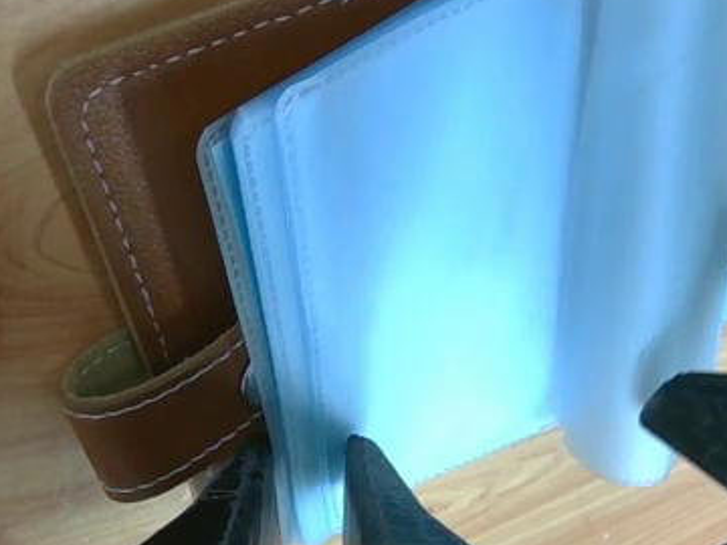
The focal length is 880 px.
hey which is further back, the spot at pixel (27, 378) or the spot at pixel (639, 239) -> The spot at pixel (639, 239) is the more distant one.
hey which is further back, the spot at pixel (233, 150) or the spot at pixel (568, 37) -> The spot at pixel (568, 37) is the more distant one.
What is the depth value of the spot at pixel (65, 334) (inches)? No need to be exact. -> That's 5 inches.
